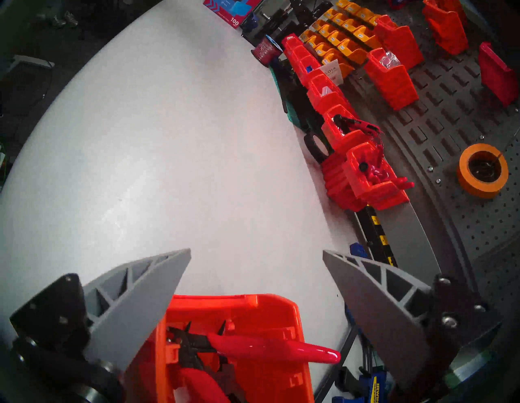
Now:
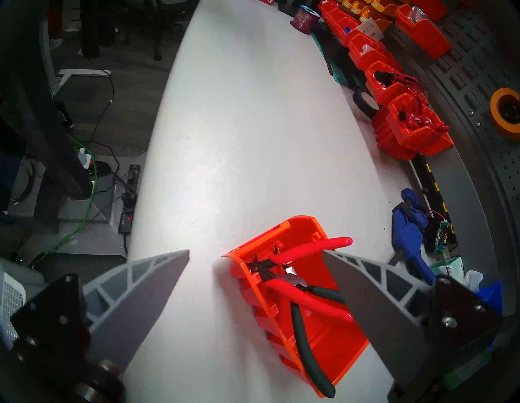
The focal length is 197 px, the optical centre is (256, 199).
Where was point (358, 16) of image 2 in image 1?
[320, 58]
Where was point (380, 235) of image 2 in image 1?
[334, 304]
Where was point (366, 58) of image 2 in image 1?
[325, 100]
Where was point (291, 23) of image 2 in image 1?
[252, 51]
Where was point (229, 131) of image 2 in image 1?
[146, 153]
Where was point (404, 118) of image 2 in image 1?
[365, 169]
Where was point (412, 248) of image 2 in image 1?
hidden
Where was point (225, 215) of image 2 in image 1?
hidden
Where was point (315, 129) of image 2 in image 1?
[266, 168]
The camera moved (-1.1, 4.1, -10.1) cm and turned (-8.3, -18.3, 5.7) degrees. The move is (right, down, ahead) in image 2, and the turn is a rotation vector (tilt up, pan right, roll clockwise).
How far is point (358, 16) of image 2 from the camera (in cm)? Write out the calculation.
Match in image 1: (320, 58)
Lens distortion: too large to triangulate
Estimated depth ≈ 60.9 cm
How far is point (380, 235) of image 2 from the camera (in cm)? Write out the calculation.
Match in image 1: (334, 304)
Lens distortion: too large to triangulate
Estimated depth ≈ 36.9 cm
